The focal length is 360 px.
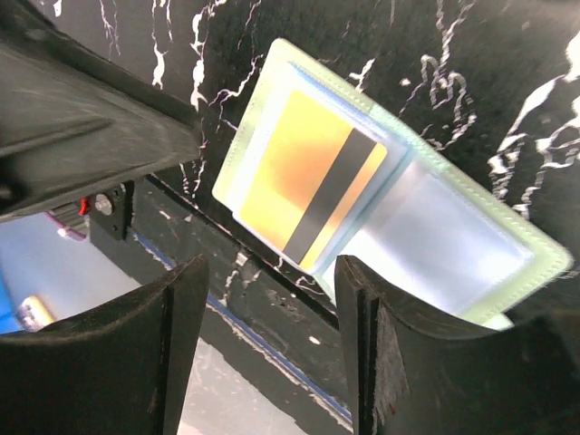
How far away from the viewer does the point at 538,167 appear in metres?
0.137

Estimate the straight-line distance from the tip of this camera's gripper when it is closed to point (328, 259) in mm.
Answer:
55

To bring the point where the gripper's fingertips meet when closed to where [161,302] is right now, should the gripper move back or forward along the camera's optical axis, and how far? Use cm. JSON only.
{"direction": "back", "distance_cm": 5.7}

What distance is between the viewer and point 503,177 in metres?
0.145

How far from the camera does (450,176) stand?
0.487 ft

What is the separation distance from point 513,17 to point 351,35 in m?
0.061

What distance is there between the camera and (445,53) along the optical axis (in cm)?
13.9

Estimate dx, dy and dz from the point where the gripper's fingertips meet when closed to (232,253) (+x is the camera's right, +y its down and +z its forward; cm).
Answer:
(-3.4, 0.7, 11.0)

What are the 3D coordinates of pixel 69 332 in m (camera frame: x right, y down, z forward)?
(-0.042, 0.021, 0.067)

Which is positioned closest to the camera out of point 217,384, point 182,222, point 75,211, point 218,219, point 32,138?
point 32,138

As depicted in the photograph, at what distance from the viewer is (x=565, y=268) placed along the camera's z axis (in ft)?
0.464

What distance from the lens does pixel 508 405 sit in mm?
44

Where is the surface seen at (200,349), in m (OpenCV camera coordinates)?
(-0.084, 0.120, 0.333)

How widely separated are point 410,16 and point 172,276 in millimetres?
133

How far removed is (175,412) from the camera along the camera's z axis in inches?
4.11

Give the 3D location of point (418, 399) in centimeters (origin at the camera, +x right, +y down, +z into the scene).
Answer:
(2.3, 3.3, 6.5)

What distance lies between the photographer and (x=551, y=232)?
143mm

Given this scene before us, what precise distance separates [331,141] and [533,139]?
0.081 meters

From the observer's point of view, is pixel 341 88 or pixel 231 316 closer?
pixel 341 88

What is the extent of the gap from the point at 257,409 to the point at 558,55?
325mm

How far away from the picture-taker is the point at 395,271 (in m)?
0.177

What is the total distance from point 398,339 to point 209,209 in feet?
0.640

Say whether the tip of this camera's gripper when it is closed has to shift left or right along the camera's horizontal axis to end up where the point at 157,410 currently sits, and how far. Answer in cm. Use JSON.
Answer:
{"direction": "left", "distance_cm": 2.5}

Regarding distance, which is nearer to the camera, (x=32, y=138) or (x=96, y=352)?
(x=96, y=352)

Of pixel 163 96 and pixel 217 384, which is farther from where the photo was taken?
pixel 217 384

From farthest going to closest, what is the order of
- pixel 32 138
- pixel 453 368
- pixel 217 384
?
pixel 217 384 > pixel 32 138 > pixel 453 368

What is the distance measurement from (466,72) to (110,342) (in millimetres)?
149
